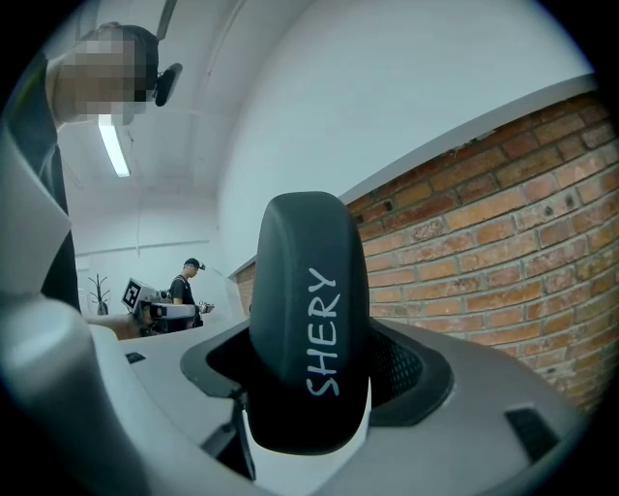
1. depth of point <356, 204>
Roughly is fine. Don't use digits.
Fifty-three centimetres.
2. Report the depth value at point <229, 253>. Roughly is fine. Don't use digits.
One hundred eighty centimetres.
3. Can you tell how far point <365, 130> is from the camera? Roughly is fine. Don't use digits.
Thirty-two centimetres.
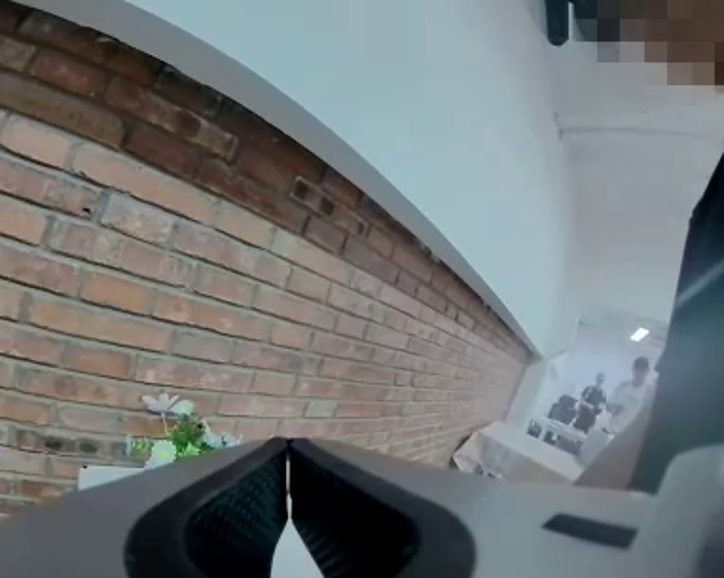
4. depth of point <205, 222>
Roughly is fine. Don't use digits.
Forty-three centimetres.
5. Report the depth value at point <55, 484>. Roughly is fine. Don't use digits.
Twenty-six centimetres.
6. Can you tell how far point <402, 408> is from the camera? Roughly is fine. Don't use digits.
One hundred seven centimetres.
